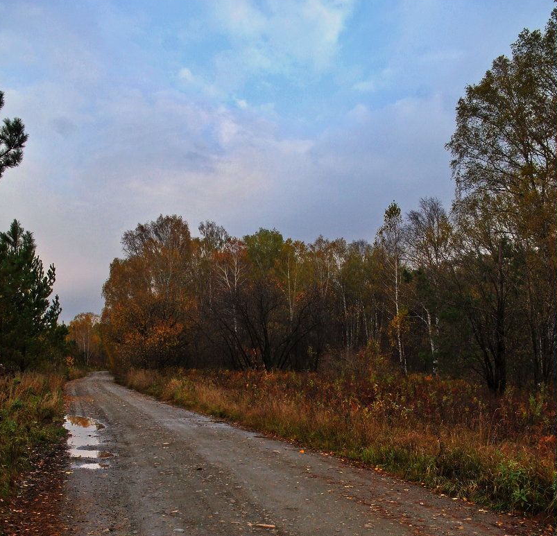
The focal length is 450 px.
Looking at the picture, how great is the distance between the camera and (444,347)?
23475 millimetres

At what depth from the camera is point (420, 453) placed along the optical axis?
285 inches

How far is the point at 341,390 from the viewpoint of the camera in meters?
12.7

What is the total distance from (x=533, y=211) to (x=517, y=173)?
169 inches

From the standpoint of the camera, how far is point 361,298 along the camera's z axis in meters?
42.3

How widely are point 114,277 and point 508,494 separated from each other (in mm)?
34176

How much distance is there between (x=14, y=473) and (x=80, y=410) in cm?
1045

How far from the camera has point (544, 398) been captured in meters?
11.9

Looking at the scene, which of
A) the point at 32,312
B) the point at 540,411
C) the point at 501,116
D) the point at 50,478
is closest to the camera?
the point at 50,478

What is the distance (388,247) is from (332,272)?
1368 centimetres

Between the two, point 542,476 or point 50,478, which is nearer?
point 542,476

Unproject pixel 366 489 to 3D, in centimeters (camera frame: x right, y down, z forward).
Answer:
(124, 313, 632)

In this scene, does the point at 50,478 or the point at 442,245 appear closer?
the point at 50,478

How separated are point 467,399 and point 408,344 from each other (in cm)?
2206

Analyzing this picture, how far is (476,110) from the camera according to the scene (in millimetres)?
17751

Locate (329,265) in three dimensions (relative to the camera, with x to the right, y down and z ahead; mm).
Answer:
(5197, -202, 45297)

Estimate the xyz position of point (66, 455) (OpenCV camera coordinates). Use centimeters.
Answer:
(-411, 364, 861)

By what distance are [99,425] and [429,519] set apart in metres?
10.3

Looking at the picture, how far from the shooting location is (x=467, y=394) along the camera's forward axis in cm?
1208

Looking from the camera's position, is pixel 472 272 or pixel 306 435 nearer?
pixel 306 435

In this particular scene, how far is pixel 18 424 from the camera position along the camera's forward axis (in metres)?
9.40

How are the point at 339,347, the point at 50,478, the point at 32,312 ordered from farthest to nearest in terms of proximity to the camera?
the point at 339,347 > the point at 32,312 > the point at 50,478

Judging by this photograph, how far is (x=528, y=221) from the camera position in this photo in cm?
1281
